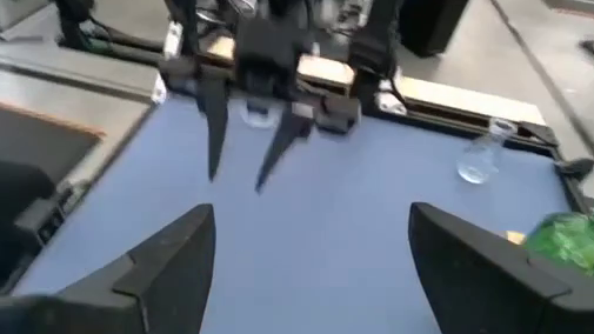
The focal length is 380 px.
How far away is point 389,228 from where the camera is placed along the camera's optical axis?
564 mm

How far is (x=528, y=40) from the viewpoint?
136.22 inches

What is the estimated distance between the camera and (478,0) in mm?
4067

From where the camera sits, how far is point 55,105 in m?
1.899

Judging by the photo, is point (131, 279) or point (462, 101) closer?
point (131, 279)

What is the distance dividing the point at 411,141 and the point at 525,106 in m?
0.339

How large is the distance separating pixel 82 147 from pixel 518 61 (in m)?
3.167

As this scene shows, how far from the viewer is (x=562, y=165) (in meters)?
0.713

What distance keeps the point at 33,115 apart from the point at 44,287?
5.731ft

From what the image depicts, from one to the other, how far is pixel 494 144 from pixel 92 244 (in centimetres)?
60.1

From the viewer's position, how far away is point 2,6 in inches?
100.07

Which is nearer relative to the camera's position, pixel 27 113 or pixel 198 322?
pixel 198 322

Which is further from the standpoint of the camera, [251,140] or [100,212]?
[251,140]

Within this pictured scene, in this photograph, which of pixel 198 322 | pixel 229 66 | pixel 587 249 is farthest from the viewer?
pixel 229 66

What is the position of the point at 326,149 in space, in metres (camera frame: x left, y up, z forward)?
(-0.050, 0.030, 0.665)

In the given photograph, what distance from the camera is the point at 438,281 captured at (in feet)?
0.303

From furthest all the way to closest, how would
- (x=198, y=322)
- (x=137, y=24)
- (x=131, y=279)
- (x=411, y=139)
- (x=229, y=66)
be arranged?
(x=137, y=24) > (x=229, y=66) > (x=411, y=139) > (x=198, y=322) > (x=131, y=279)

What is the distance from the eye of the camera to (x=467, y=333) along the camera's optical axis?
82 millimetres

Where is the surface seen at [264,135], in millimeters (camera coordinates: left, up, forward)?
(58, 55, 663)

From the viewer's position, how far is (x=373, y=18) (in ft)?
2.074

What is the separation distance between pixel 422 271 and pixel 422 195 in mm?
551

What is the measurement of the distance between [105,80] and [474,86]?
2409mm

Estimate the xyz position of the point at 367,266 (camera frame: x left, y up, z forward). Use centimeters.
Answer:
(-9.2, -13.0, 51.2)
